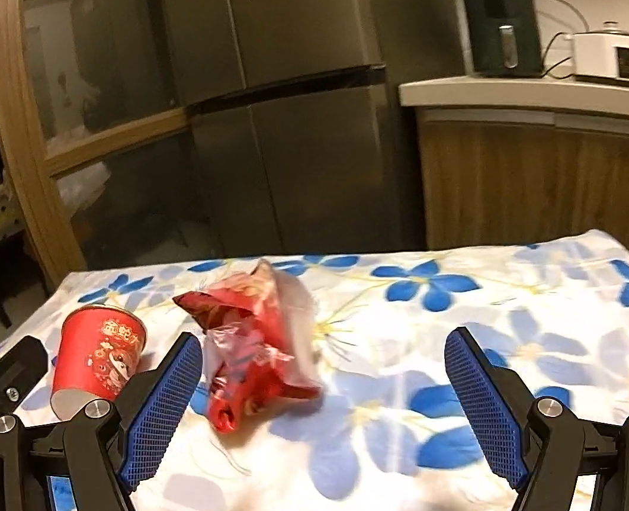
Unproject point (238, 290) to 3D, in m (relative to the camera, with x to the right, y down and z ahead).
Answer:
(-0.043, 0.020, 0.201)

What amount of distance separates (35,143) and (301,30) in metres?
0.791

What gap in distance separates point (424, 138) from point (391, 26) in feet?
0.889

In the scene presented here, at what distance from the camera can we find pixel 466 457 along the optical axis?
15.3cm

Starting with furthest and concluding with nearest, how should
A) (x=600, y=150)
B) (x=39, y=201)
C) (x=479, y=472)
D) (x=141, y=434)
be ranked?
(x=39, y=201), (x=600, y=150), (x=479, y=472), (x=141, y=434)

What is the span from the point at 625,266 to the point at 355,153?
580mm

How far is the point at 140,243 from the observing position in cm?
115.7

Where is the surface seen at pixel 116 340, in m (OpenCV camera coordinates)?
(-0.142, 0.062, 0.226)

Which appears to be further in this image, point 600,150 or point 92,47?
point 92,47

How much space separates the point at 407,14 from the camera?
2.348ft

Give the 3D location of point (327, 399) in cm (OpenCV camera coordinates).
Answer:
(0.8, 9.0, 21.2)

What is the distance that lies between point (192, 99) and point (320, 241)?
0.606 meters

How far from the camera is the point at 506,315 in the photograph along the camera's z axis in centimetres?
25.6

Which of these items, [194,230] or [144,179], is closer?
[144,179]

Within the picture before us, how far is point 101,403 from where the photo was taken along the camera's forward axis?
0.074 m

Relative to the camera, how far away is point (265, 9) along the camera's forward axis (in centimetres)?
68.8

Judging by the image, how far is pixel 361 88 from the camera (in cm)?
66.1

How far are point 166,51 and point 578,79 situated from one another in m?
1.324

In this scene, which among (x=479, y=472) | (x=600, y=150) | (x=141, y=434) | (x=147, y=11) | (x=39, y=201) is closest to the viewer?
(x=141, y=434)

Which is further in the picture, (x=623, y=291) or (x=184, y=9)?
(x=184, y=9)

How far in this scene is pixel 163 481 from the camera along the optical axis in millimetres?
166

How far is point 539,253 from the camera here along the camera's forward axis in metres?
0.339

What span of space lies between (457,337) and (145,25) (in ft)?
4.470
